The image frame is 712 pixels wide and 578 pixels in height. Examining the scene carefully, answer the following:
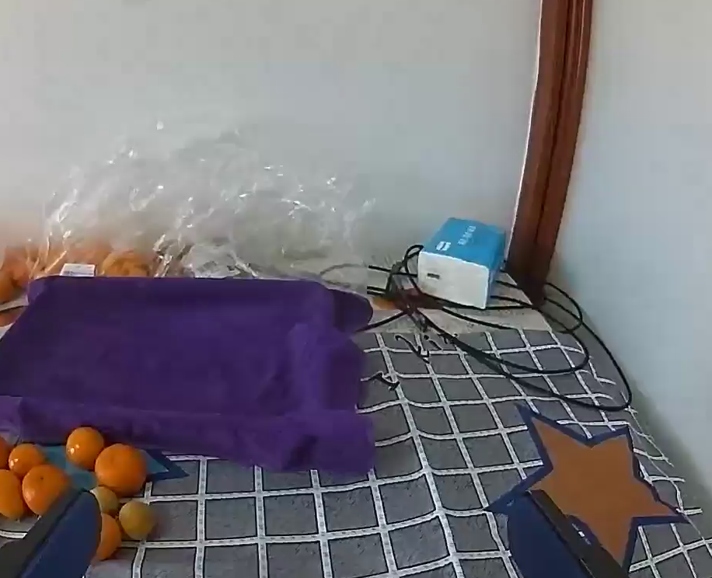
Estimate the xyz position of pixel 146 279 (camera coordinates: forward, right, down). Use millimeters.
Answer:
(502, -233, -15)

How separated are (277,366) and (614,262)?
0.44 m

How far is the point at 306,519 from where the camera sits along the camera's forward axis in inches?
12.01

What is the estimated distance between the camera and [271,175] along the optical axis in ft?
1.84

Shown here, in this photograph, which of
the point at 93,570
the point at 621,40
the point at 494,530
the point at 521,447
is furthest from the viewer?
the point at 621,40

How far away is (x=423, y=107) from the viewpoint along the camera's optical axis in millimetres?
626

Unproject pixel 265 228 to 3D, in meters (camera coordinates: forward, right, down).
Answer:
(0.586, -0.111, -0.077)

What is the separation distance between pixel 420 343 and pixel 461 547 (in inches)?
9.50

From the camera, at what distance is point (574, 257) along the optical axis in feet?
2.12

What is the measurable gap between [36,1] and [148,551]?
663 mm

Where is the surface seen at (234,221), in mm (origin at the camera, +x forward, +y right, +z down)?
(575, -148, -86)

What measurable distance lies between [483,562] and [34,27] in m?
0.77

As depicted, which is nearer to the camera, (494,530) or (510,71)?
(494,530)

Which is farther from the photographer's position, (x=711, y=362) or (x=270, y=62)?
(x=270, y=62)

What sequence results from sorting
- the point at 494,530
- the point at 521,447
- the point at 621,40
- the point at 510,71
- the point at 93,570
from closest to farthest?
1. the point at 93,570
2. the point at 494,530
3. the point at 521,447
4. the point at 621,40
5. the point at 510,71

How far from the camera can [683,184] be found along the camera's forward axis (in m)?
0.42

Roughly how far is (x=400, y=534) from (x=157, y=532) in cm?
17.1

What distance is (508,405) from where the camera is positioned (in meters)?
0.42

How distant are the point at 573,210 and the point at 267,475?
21.87 inches

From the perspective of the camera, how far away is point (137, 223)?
570mm

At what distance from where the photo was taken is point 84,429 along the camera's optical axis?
32.1 cm

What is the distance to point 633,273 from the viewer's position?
0.52 m

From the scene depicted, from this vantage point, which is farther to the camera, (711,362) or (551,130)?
(551,130)
